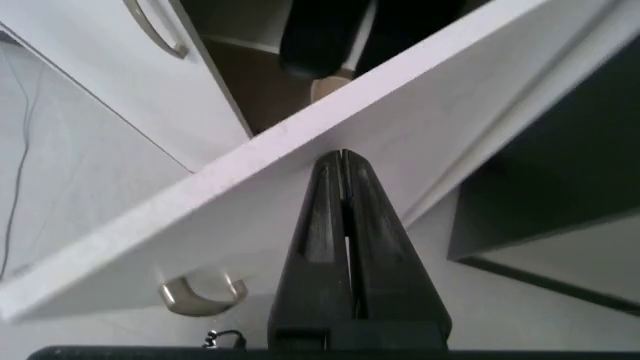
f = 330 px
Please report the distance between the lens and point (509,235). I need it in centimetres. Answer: 56.7 centimeters.
